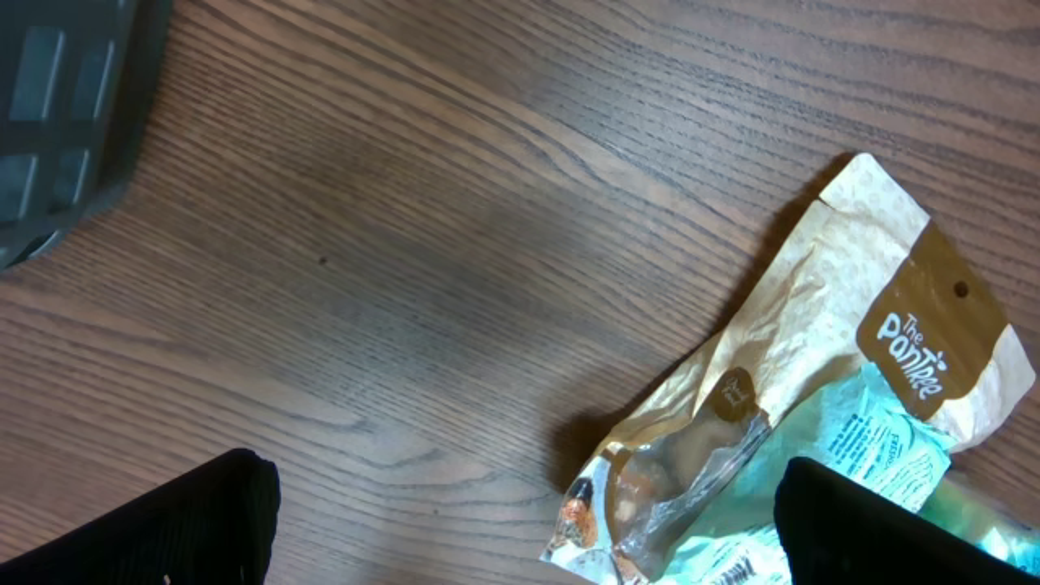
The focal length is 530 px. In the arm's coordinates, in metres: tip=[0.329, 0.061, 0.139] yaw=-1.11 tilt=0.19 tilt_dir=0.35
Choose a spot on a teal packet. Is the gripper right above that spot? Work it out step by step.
Teal packet: at (850, 429)
Going straight down, the gripper lands at: (512, 284)
Gap right in the picture ≈ 0.128 m
Gap up in the picture ≈ -0.043 m
Picture right, in the arm's axes = (cos(yaw), sin(yaw)) = (cos(-1.11), sin(-1.11)) = (0.445, -0.896)
Picture up, in the arm's axes = (-sin(yaw), cos(yaw)) = (0.896, 0.445)
Move = gap right × picture right + gap up × picture up = 0.128 × (0.445, -0.896) + (-0.043) × (0.896, 0.445) = (0.018, -0.134) m
Goal = tip + move = (0.329, 0.061) + (0.018, -0.134) = (0.347, -0.073) m
Distance to move = √(0.018² + (-0.134)²) = 0.135 m
Lined up (within 0.02 m)? 0.135 ≥ 0.02, so no
